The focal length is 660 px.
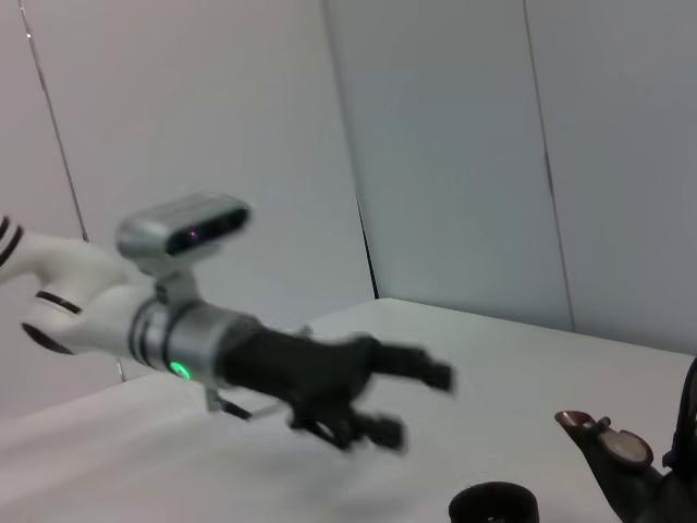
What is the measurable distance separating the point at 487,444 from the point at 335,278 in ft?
1.773

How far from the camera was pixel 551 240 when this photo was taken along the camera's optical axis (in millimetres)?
735

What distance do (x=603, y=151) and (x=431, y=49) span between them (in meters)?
0.266

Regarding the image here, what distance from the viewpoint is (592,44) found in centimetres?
62.1

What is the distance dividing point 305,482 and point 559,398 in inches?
9.13

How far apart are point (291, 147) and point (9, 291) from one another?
1.377ft

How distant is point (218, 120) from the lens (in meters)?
0.922

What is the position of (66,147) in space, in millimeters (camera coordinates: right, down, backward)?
(-363, -145, -837)

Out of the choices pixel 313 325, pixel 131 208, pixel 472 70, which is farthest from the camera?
pixel 313 325

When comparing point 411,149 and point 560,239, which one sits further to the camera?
point 411,149

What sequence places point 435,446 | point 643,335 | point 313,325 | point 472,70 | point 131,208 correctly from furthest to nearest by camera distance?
1. point 313,325
2. point 131,208
3. point 472,70
4. point 643,335
5. point 435,446

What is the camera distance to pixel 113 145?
0.862 m

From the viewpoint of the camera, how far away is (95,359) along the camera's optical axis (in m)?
0.866

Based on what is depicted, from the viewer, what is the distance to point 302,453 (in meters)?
0.567

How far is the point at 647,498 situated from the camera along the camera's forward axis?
0.929 ft

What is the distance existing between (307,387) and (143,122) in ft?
1.894

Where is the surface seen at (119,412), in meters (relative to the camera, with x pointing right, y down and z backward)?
(-0.274, 0.173, -0.770)

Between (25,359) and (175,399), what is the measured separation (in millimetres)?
210

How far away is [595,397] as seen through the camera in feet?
1.874

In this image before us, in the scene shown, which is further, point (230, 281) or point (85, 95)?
point (230, 281)

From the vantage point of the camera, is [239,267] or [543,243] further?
[239,267]

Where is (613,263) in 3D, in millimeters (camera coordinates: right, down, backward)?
(262, 0, -676)

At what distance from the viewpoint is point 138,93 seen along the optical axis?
2.853 ft
